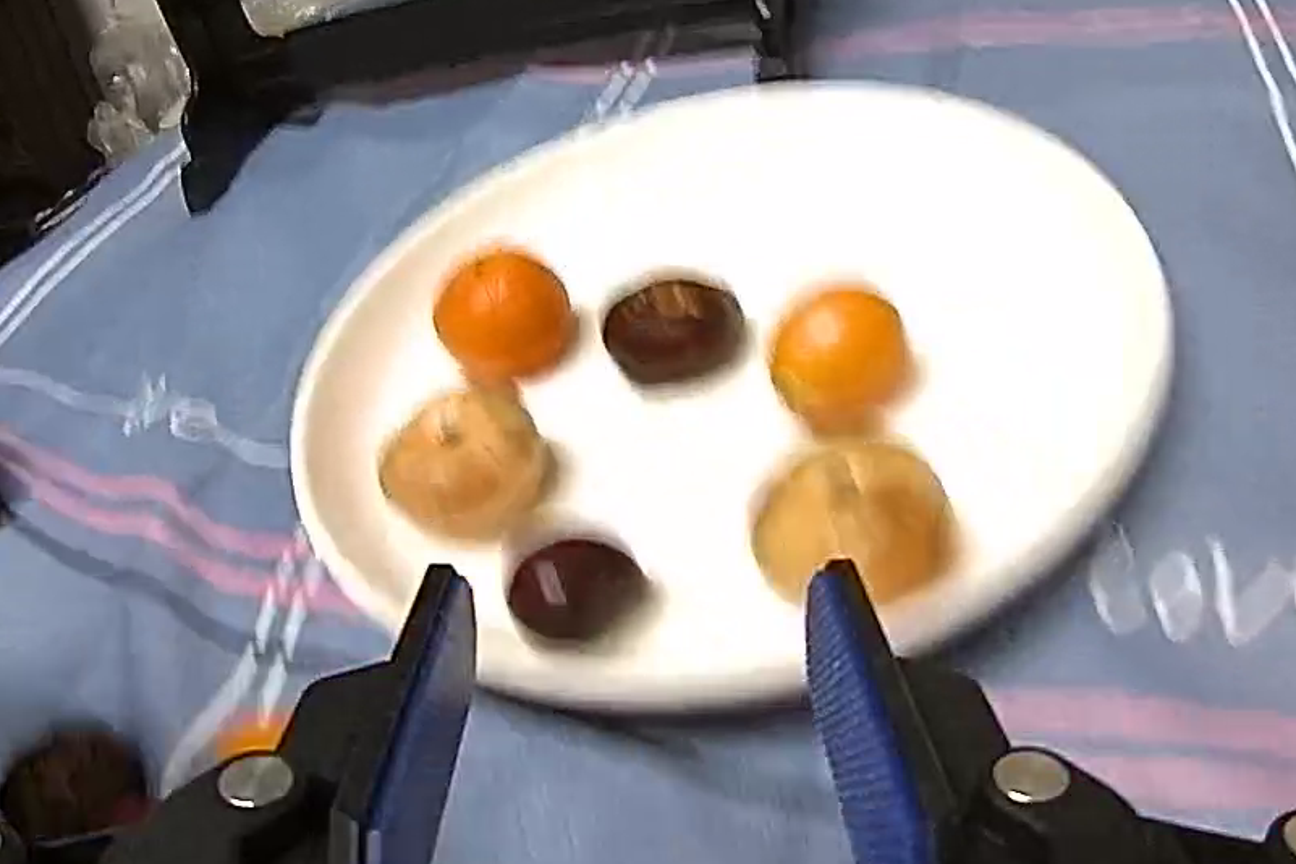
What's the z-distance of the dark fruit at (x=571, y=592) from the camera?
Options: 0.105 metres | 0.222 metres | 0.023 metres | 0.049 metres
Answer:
0.222 metres
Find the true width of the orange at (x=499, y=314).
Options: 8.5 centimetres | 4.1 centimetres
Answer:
4.1 centimetres
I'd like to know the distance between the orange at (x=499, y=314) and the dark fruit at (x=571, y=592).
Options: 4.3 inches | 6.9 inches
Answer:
4.3 inches
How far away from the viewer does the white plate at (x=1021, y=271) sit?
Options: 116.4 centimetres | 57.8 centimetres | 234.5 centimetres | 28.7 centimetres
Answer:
28.7 centimetres
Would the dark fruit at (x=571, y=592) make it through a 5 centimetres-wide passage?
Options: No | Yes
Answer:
Yes
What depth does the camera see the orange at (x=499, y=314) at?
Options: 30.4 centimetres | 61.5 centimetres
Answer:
30.4 centimetres
